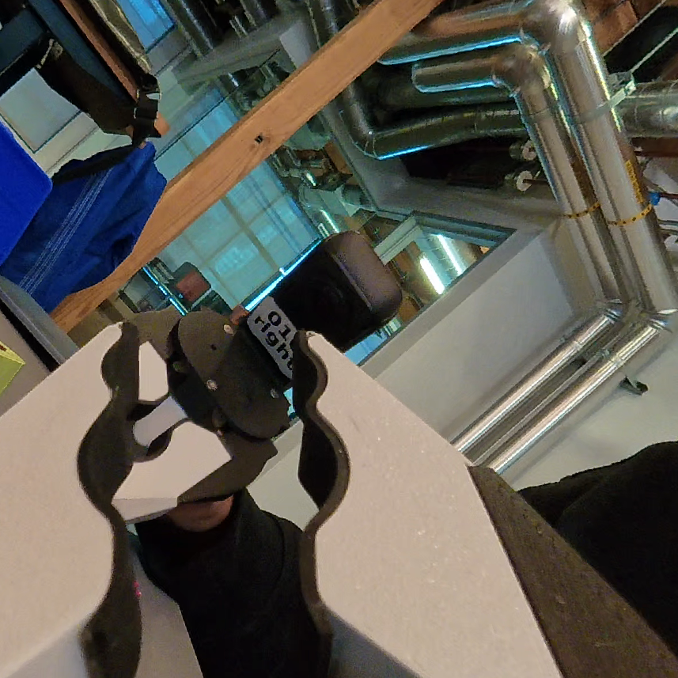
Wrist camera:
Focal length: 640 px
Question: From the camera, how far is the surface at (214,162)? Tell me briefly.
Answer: Approximately 2.83 meters.

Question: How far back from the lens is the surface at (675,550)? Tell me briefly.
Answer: About 0.38 meters from the camera.

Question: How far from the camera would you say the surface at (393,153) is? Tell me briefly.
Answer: Roughly 4.23 meters.

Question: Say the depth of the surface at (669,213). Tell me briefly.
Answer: I'd estimate 3.58 meters.

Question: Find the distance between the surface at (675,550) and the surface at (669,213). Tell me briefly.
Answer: Approximately 3.56 meters.

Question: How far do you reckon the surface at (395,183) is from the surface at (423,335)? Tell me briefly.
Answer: About 1.87 meters.

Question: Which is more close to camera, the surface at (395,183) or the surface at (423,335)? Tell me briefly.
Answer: The surface at (423,335) is nearer.

